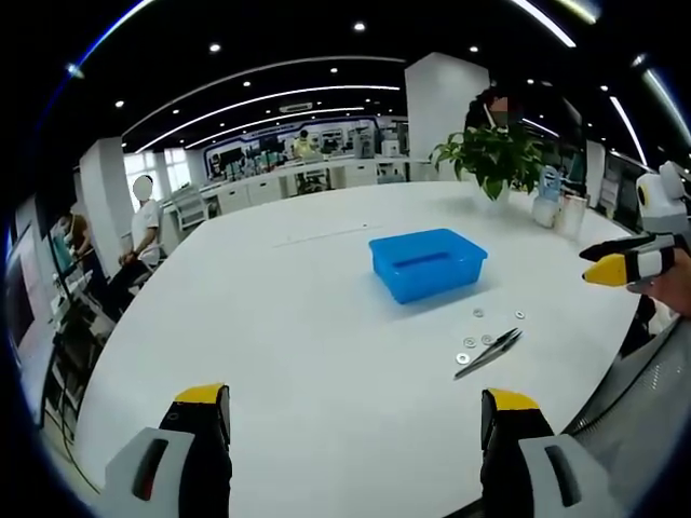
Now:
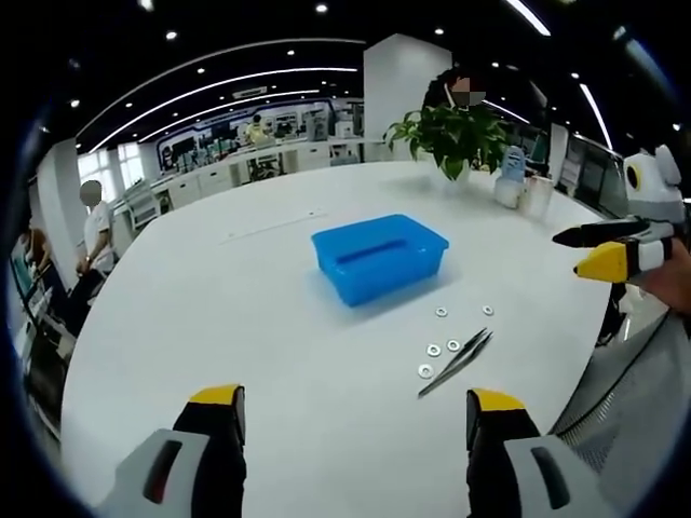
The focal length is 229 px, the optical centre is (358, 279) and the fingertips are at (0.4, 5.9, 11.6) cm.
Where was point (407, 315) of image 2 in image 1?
[449, 314]
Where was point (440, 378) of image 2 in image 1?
[474, 365]
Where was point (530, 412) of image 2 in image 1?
[544, 412]
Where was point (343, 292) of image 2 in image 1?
[395, 292]
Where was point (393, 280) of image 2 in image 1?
[438, 283]
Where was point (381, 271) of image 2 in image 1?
[429, 273]
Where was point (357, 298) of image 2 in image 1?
[407, 297]
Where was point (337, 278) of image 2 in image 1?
[389, 280]
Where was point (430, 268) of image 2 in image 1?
[471, 275]
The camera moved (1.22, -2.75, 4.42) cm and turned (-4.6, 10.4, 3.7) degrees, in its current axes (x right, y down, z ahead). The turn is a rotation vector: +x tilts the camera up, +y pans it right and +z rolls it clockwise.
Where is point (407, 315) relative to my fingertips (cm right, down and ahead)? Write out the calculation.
In image 1: (449, 314)
Lens distortion: small
With the camera's turn undone = (449, 314) rotated by (4.6, -10.4, -3.7) degrees = (404, 290)
Disparity in y = 290 - 315 = -25 px
Pixels from centre = 290 - 279 = 11 px
Depth = (focal length * move down - pixels from centre * move ahead) / disparity = (229 * (-2.75) - 11 * 4.42) / (-25) = (-629.75 - 48.62) / (-25) = -678.37 / (-25) = 27.1 cm
Right of the camera ≈ 6.0 cm
Down from the camera ≈ 4.5 cm
Offset = (right, down, depth) - fingertips = (6.0, 4.5, 27.1) - (0.4, 5.9, 11.6) = (5.6, -1.4, 15.5) cm
If I closed now, would that point be between the fingertips? no
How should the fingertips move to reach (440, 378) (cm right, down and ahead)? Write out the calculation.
In image 1: (474, 365)
Lens distortion: large, but it mostly cancels out here
With the camera's turn undone = (474, 365) rotated by (4.6, -10.4, -3.7) degrees = (428, 334)
Disparity in y = 334 - 378 = -44 px
Pixels from centre = 334 - 279 = 55 px
Depth = (focal length * move down - pixels from centre * move ahead) / disparity = (229 * (-2.75) - 55 * 4.42) / (-44) = (-629.75 - 243.1) / (-44) = -872.85 / (-44) = 19.8 cm
Right of the camera ≈ 8.1 cm
Down from the camera ≈ 9.8 cm
Offset = (right, down, depth) - fingertips = (8.1, 9.8, 19.8) - (0.4, 5.9, 11.6) = (7.7, 3.9, 8.2) cm
If I closed now, would that point be between the fingertips? no
